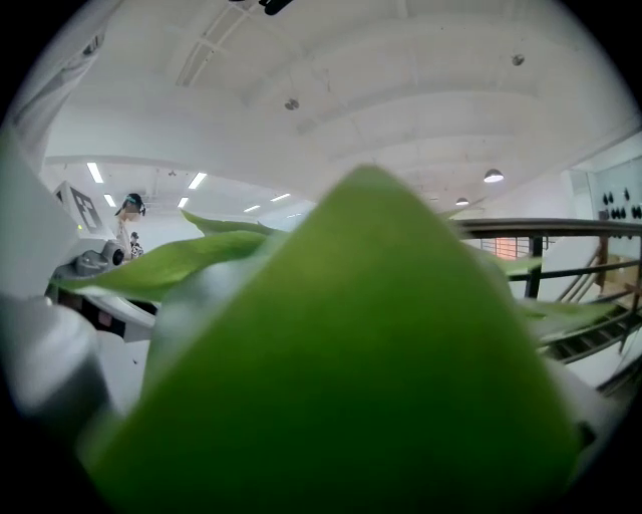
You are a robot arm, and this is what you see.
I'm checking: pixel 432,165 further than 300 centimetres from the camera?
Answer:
yep
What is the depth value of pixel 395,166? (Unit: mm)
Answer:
4272 millimetres
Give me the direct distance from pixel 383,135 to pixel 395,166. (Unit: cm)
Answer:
148.5 centimetres
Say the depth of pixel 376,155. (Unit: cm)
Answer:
386.2 centimetres
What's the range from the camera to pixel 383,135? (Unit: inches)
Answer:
120.2 inches
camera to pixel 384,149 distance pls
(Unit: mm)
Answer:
3558 millimetres
